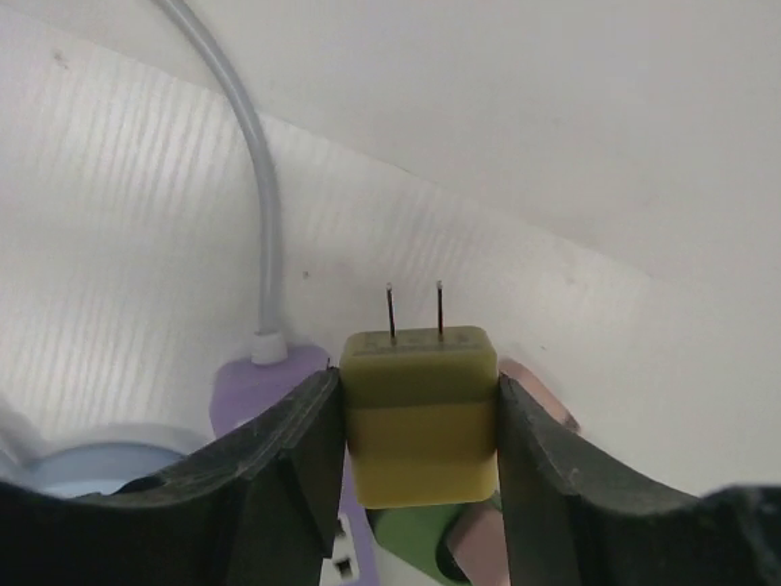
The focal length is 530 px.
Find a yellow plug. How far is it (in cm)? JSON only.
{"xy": [415, 401], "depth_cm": 13.5}
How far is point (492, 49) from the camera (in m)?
0.23
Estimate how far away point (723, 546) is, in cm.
3.4
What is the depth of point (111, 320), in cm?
20.1
